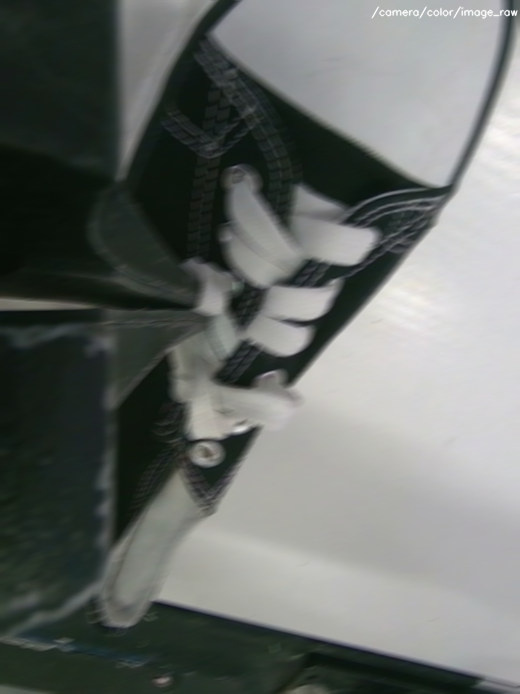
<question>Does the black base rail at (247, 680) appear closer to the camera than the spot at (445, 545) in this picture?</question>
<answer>no</answer>
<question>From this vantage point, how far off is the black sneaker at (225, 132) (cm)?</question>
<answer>11.6</answer>
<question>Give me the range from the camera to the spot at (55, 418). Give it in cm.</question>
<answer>3.1</answer>
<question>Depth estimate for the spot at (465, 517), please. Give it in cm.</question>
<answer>25.7</answer>
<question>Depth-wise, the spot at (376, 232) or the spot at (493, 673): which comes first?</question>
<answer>spot at (376, 232)</answer>
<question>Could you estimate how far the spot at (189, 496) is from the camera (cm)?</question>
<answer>17.0</answer>
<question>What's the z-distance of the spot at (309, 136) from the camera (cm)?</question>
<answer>11.1</answer>
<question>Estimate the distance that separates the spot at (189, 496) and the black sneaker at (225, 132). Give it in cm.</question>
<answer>12.2</answer>
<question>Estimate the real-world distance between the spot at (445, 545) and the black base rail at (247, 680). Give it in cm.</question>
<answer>18.9</answer>
